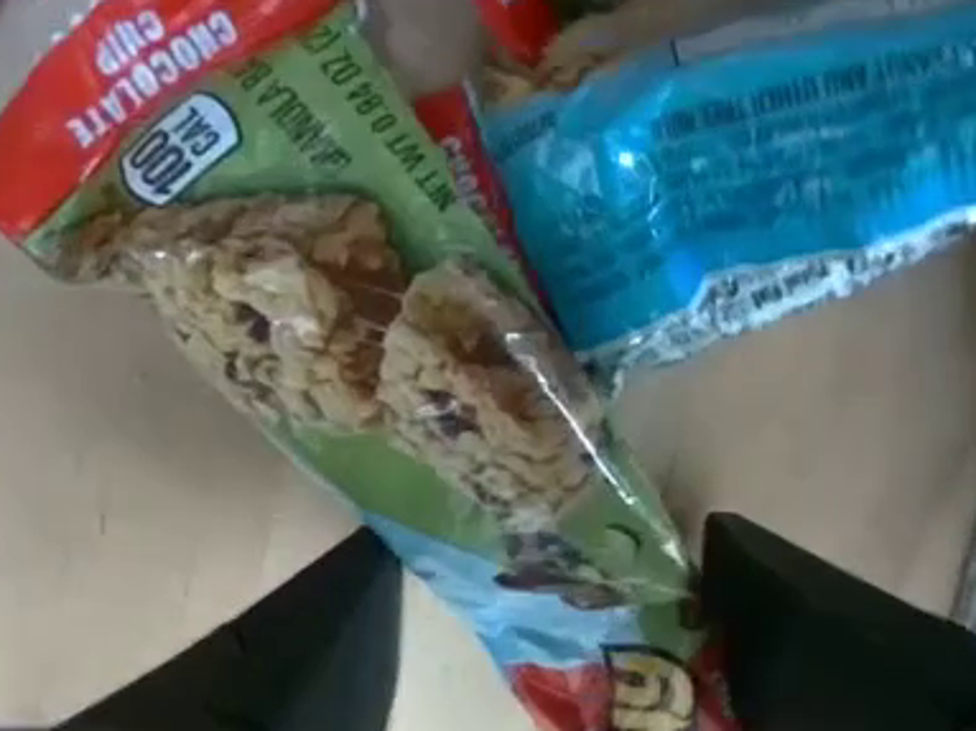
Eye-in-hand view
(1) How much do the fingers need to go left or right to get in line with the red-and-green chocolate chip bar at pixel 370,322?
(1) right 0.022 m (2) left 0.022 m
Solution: 2
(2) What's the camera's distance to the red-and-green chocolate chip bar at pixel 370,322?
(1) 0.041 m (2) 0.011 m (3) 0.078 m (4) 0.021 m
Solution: 3
